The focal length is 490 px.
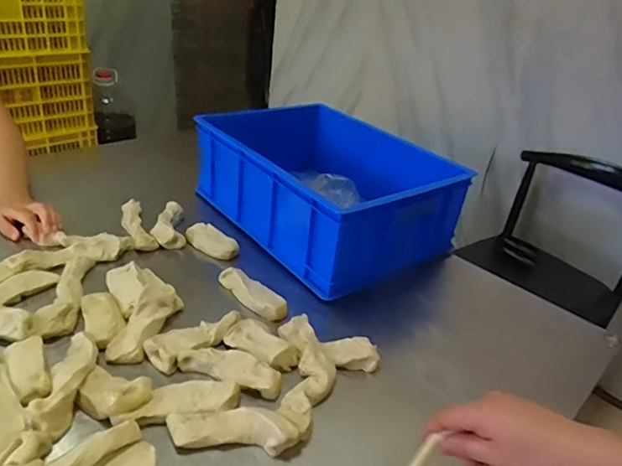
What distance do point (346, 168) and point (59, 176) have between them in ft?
5.040

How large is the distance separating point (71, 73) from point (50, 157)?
0.371m

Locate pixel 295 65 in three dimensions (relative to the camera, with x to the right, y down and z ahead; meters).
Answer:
(-0.062, -0.685, 2.004)

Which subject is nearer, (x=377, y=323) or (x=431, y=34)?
(x=377, y=323)

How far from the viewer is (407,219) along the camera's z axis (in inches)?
33.50

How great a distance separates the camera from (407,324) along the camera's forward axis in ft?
2.579

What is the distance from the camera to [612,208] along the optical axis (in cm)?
125.8

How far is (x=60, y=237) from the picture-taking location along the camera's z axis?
34.14 inches

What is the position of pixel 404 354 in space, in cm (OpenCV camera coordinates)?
(13.6, 17.7, 71.4)

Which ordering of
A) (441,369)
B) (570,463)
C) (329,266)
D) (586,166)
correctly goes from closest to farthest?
(570,463) → (441,369) → (329,266) → (586,166)

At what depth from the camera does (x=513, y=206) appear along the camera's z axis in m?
1.465

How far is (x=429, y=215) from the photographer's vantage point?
0.884 meters

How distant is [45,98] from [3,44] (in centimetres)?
24.3

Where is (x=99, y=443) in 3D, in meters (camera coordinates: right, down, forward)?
(-0.223, 0.222, 0.516)

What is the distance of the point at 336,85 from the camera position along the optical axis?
189.0 cm

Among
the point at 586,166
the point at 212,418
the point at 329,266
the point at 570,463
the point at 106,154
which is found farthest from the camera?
the point at 106,154

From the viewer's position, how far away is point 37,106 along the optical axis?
1980 mm

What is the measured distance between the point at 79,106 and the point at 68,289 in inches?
63.35

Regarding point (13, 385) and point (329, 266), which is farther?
point (329, 266)

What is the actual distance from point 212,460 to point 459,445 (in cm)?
26.9

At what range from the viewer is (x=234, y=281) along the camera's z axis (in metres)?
0.818

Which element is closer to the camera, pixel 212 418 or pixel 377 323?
pixel 212 418

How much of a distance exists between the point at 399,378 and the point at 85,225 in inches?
75.46
